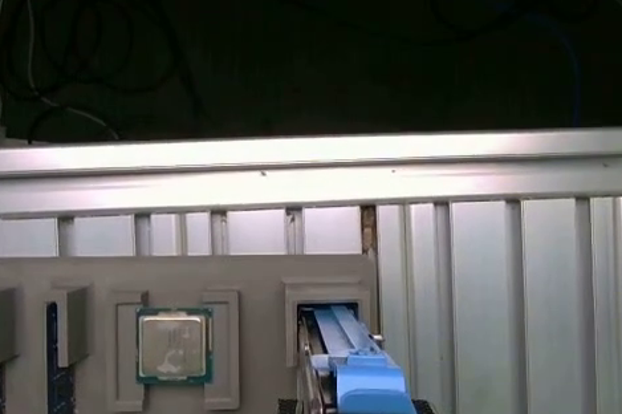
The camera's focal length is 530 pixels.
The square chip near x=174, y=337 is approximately 3.5 cm in width.
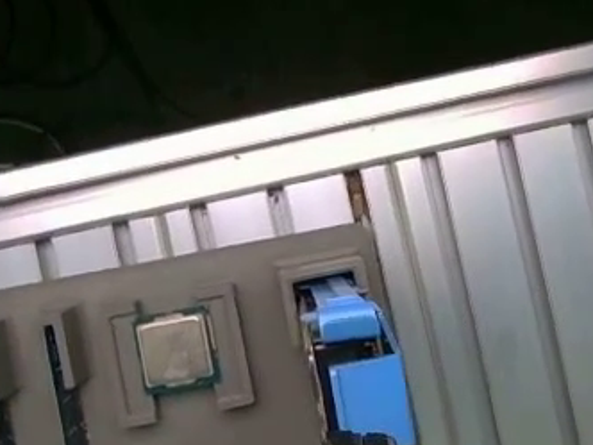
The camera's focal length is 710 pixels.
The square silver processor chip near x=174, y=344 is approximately 3.2 cm in width.
